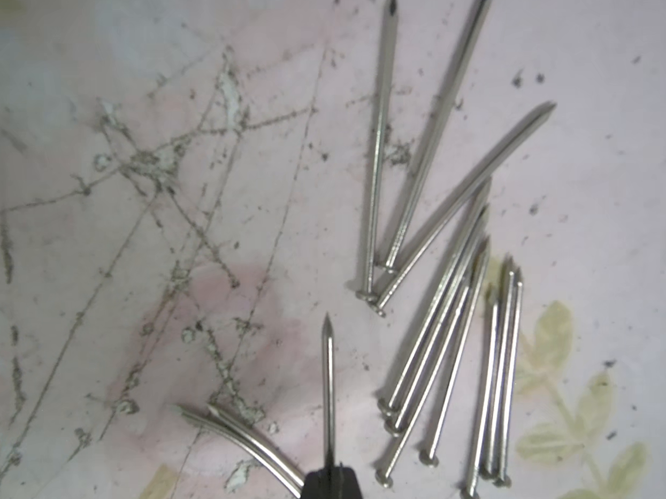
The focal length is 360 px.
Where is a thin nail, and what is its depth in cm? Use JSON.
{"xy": [429, 459], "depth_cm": 12.5}
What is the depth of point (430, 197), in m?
0.107
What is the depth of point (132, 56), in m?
0.092
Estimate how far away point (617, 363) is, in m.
0.127
